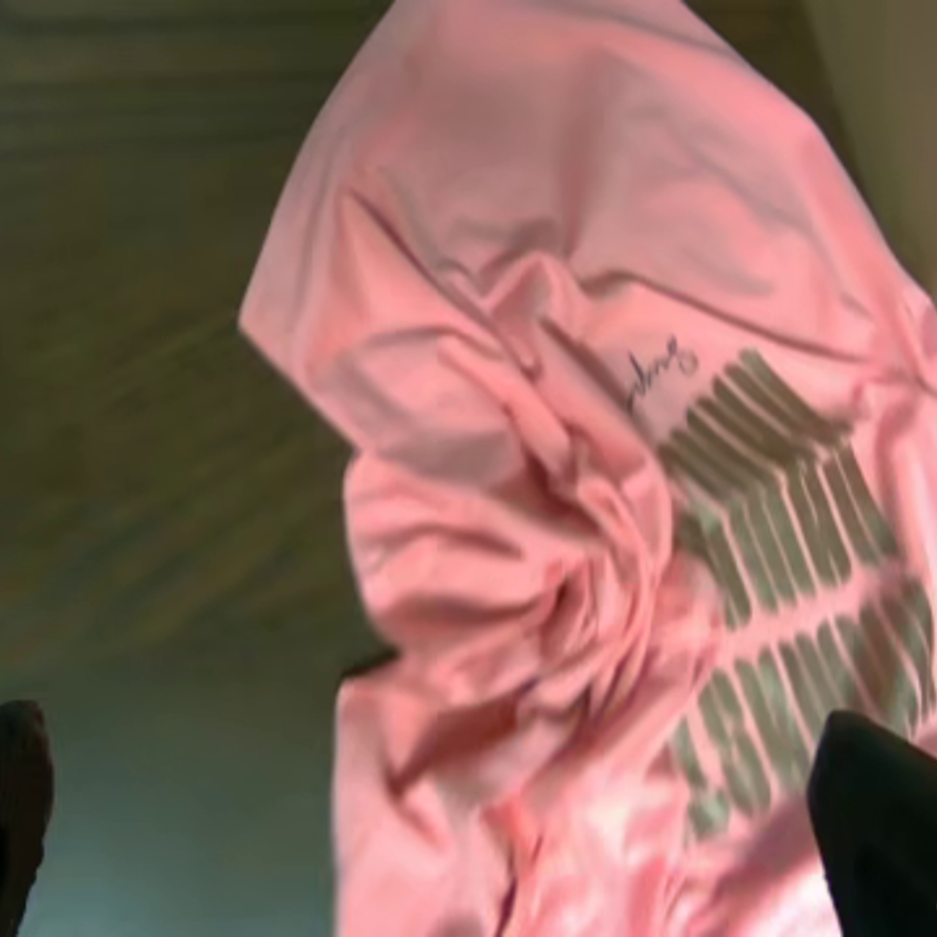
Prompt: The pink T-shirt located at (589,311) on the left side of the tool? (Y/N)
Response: N.

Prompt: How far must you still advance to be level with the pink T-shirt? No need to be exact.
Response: 290 millimetres.

